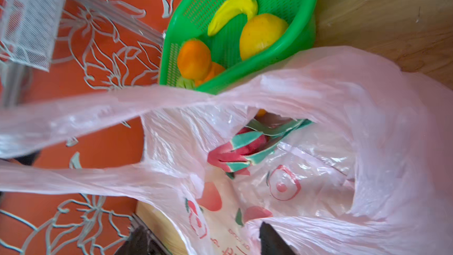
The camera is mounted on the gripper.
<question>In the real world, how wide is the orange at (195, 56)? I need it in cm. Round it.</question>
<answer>about 7 cm</answer>
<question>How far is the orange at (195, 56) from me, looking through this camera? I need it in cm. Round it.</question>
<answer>about 34 cm</answer>
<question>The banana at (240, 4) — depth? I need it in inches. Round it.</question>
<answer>about 14 in</answer>
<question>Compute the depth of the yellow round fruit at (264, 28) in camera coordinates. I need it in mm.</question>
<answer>about 251 mm</answer>
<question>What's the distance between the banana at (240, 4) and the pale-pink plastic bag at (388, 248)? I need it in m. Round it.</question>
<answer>about 0.41 m</answer>
